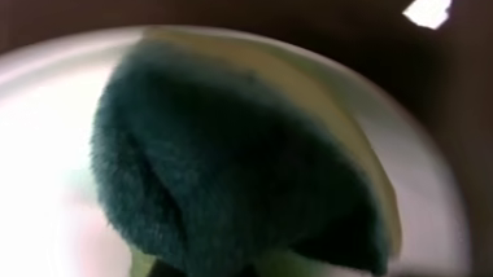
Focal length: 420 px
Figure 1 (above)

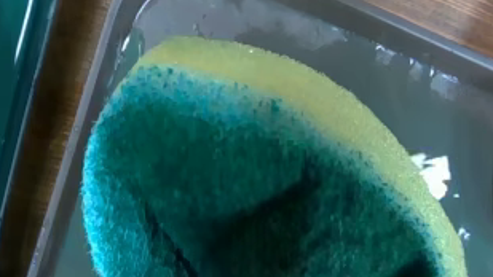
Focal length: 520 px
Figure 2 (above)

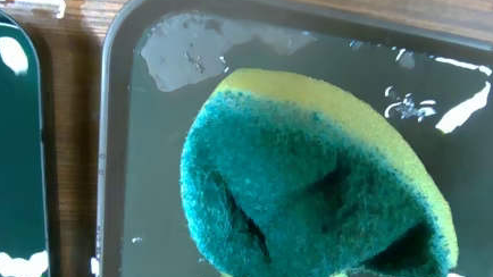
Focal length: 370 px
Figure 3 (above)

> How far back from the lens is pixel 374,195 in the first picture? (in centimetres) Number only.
14.6
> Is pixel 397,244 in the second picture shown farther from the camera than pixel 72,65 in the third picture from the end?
no
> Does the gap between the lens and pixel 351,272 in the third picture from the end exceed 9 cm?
yes
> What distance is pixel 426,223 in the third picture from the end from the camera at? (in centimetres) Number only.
16.3
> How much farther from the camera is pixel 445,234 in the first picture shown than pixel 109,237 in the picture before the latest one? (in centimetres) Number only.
9.3
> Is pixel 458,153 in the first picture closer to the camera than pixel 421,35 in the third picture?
yes
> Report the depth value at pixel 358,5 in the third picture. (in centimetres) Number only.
22.9
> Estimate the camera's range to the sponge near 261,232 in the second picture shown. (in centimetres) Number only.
7.7
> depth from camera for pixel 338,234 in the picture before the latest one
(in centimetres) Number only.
7.5
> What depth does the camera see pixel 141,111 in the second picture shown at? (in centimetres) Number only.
7.2
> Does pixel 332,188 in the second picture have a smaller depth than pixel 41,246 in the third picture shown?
yes
